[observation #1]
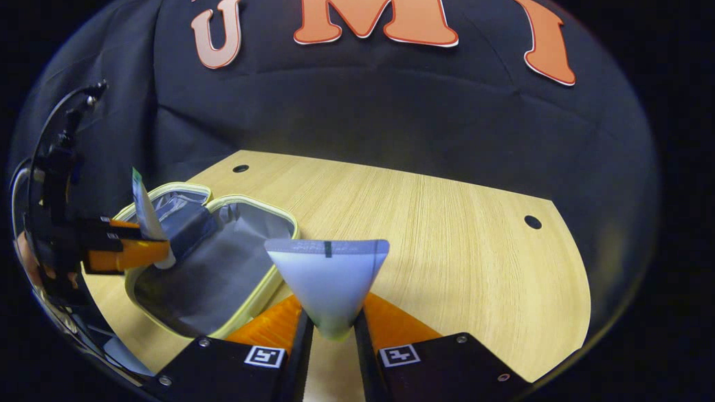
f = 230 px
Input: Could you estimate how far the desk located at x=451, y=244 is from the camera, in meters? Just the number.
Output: 0.394
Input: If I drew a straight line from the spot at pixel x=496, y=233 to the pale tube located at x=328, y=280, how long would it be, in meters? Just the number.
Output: 0.463
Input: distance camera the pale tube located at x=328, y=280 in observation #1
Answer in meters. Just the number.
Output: 0.081
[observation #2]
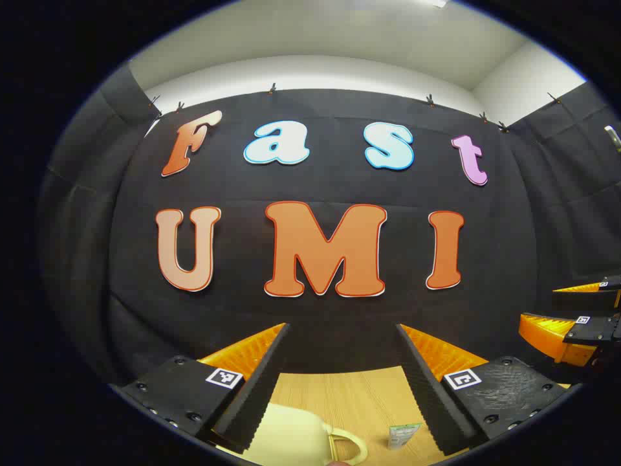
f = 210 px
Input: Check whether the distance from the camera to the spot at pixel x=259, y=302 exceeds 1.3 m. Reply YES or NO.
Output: NO.
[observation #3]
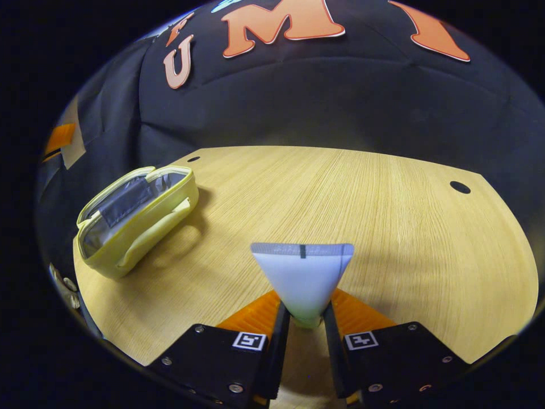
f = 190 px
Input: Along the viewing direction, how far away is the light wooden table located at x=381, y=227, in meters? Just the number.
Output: 0.222
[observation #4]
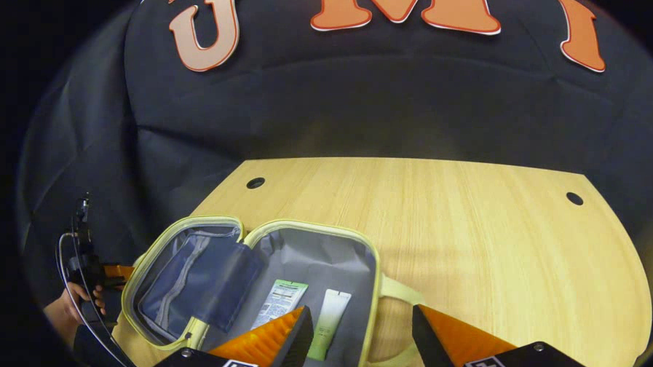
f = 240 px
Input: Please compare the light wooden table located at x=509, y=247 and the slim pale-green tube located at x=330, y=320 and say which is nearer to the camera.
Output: slim pale-green tube
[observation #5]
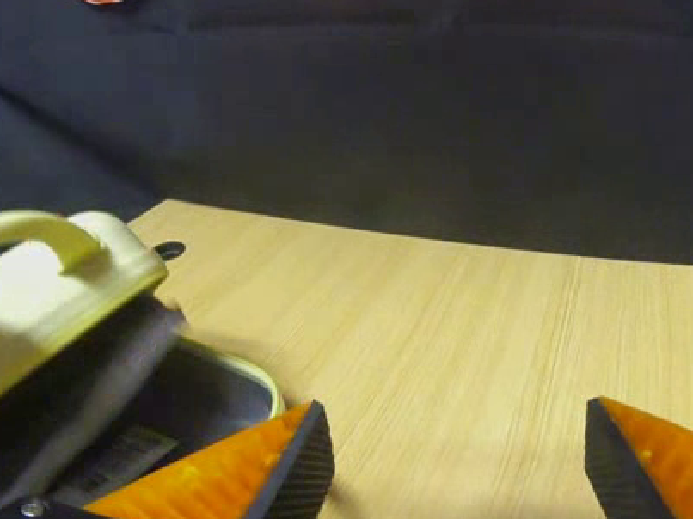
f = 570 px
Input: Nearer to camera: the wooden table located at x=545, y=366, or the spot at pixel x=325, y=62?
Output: wooden table located at x=545, y=366
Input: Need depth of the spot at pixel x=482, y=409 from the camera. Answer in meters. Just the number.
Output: 0.458
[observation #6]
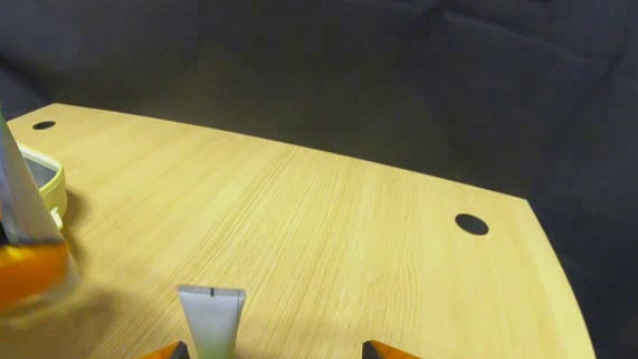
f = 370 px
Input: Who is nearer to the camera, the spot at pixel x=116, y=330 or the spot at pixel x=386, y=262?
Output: spot at pixel x=116, y=330
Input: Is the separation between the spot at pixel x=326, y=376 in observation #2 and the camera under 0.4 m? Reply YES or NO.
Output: NO.
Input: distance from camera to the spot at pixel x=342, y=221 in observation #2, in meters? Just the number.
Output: 0.602
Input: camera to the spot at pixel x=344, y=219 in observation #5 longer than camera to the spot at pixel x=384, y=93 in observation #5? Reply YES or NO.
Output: YES.
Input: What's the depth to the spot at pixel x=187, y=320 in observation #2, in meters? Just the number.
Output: 0.614
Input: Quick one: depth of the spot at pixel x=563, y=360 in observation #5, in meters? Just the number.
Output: 0.487
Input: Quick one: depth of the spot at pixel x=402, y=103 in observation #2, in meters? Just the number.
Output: 0.651
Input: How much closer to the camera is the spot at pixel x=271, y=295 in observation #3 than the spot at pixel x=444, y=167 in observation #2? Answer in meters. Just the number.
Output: 0.490
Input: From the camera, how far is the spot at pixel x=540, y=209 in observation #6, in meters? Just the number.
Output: 0.584
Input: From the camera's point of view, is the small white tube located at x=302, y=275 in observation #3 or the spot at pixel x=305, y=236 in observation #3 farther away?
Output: spot at pixel x=305, y=236 in observation #3
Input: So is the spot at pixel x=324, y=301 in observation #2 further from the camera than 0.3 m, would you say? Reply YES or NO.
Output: YES.
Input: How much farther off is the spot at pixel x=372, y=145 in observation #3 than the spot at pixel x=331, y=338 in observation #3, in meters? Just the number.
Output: 0.353
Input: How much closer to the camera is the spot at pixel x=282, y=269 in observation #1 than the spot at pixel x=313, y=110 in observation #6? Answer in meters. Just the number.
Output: 0.511
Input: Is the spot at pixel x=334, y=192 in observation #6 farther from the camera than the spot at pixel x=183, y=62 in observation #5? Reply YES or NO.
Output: NO.
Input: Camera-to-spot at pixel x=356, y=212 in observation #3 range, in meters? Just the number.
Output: 0.260
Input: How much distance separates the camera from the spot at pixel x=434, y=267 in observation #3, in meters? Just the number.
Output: 0.143
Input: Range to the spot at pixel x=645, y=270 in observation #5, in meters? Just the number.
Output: 0.567
